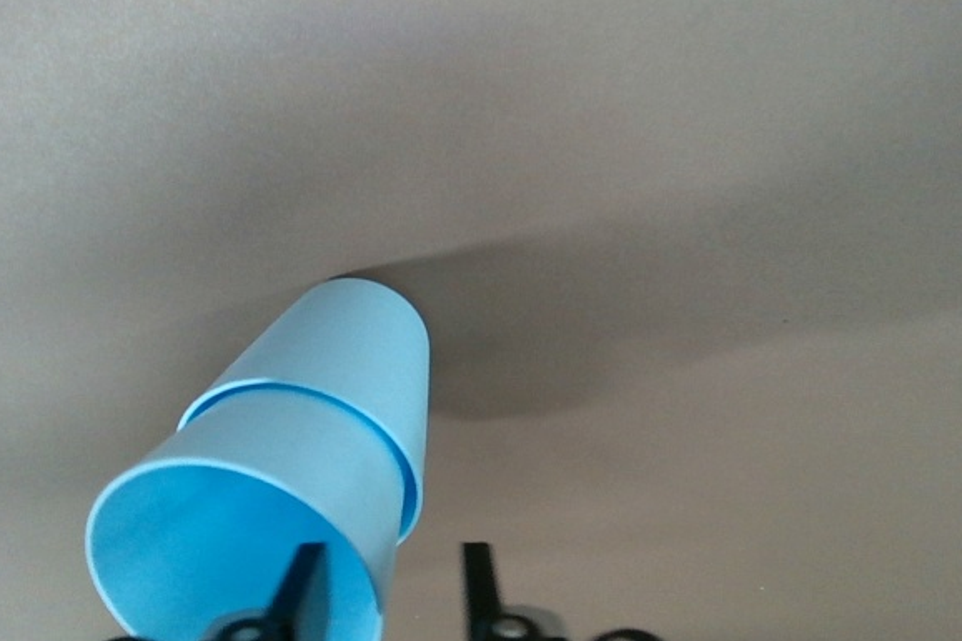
[INFO] sideways alignment to the blue cup at <302, 448>: left by 2 cm
[INFO] gripper line to the blue cup at <302, 448>, vertical (wrist cam): up by 4 cm
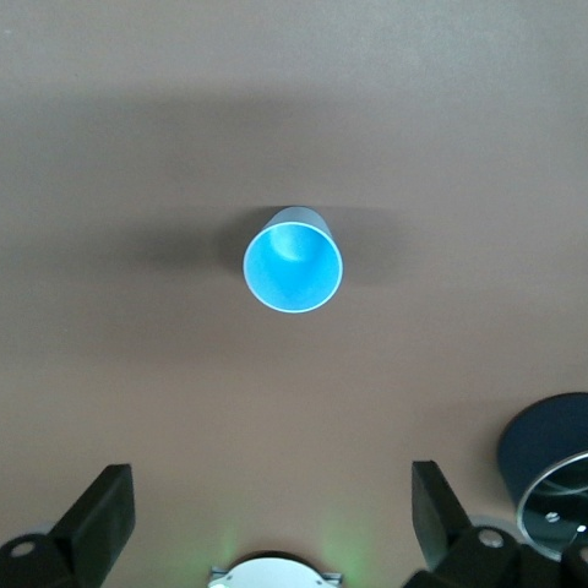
[INFO] gripper line to the blue cup at <293, 263>, vertical (wrist cam): up by 6 cm
